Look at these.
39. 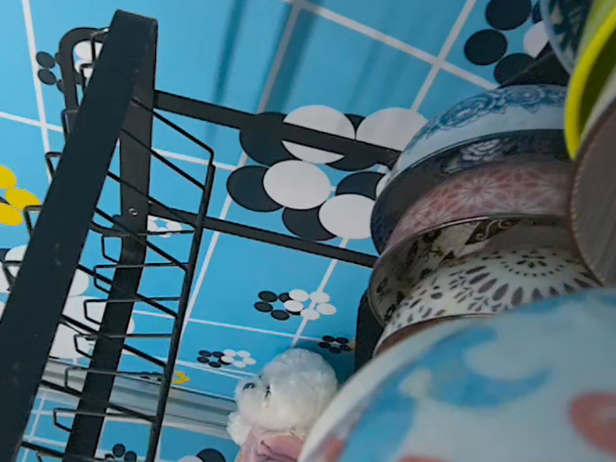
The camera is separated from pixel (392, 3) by 38.6 cm.
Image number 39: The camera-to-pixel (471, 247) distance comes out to 21.5 cm.
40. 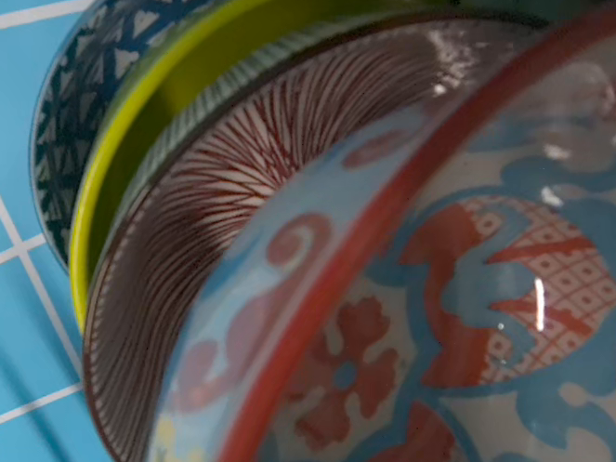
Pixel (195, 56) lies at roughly 11.2 cm from the camera.
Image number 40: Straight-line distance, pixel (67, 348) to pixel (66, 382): 2.5 cm.
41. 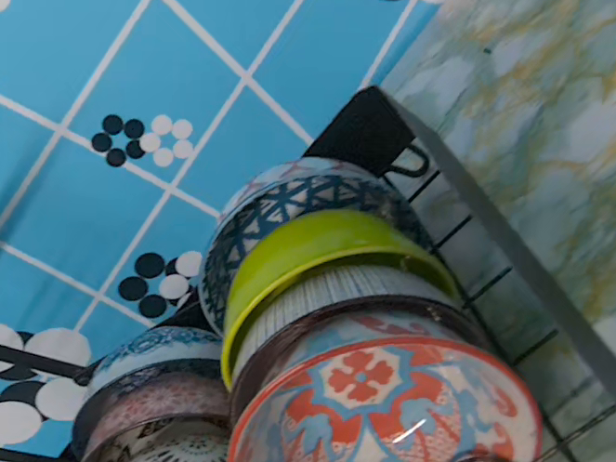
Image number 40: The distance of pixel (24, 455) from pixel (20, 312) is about 10.3 cm.
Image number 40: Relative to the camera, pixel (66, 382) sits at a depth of 37.0 cm.
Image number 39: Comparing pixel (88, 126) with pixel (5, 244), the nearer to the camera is pixel (88, 126).
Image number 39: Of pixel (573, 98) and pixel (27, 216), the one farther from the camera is pixel (27, 216).
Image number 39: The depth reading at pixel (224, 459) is 84.5 cm.
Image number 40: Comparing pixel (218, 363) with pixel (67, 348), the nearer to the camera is pixel (218, 363).
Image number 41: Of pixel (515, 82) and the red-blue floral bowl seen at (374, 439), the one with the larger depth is pixel (515, 82).
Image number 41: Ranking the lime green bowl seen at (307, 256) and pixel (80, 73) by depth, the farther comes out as pixel (80, 73).
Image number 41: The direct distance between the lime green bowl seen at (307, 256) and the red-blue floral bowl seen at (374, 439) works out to 9.4 cm.
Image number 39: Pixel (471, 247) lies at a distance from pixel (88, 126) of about 14.0 cm.
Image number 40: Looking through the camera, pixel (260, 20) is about 11.4 cm away.
